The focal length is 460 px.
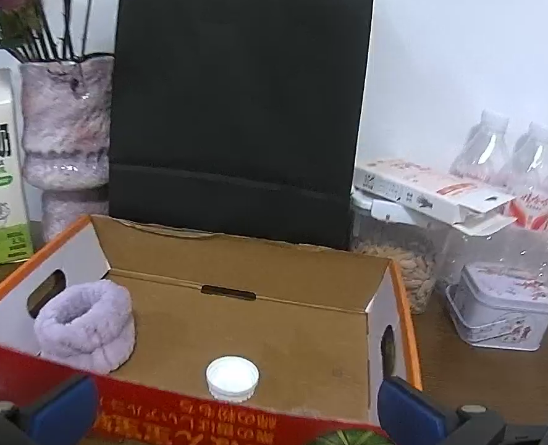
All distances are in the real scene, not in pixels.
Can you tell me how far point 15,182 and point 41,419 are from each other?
1.511 feet

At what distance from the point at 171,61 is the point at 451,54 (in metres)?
0.31

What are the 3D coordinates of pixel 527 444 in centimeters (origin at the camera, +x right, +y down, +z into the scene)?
(5.3, 4.3, 7.5)

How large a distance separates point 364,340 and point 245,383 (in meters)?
0.15

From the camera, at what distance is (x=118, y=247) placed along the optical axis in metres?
0.49

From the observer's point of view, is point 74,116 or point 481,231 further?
point 74,116

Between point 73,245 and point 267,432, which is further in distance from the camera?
point 73,245

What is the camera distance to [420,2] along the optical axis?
463 millimetres

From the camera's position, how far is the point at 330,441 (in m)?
0.25

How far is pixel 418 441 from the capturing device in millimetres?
104

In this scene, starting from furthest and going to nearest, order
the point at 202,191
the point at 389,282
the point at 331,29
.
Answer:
the point at 202,191 > the point at 389,282 > the point at 331,29

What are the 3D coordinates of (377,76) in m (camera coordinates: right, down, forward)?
(0.121, -0.170, 0.504)

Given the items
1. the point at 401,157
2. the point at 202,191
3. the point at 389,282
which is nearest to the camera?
the point at 389,282

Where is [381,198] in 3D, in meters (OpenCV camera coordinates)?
(0.106, -0.025, 0.448)

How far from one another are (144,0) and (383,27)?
261 mm

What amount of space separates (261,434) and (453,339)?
0.28m

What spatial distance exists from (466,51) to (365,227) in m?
0.24

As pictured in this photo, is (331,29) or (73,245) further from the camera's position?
(73,245)

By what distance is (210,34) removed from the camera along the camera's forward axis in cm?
41.0

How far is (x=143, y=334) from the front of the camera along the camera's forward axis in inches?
16.23

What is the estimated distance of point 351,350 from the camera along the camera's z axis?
1.380 ft

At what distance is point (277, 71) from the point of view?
409mm

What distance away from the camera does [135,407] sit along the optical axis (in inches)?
10.42
